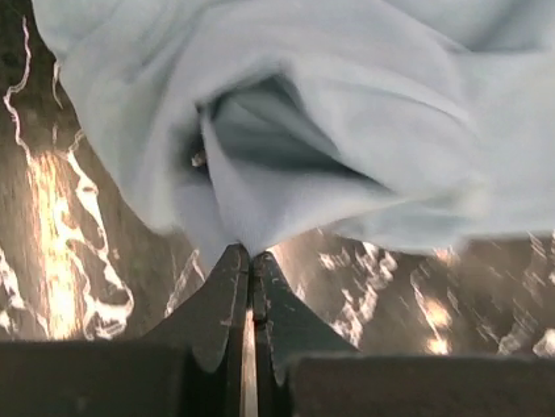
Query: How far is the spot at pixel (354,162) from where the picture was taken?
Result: 0.206m
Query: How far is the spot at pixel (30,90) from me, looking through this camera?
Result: 0.253m
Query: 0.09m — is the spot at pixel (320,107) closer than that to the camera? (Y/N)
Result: N
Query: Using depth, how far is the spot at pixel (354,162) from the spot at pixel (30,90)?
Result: 0.168m
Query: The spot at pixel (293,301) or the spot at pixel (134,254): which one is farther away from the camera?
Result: the spot at pixel (134,254)
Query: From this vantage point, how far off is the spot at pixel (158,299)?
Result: 0.284m
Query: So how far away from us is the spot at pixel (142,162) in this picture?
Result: 0.245m
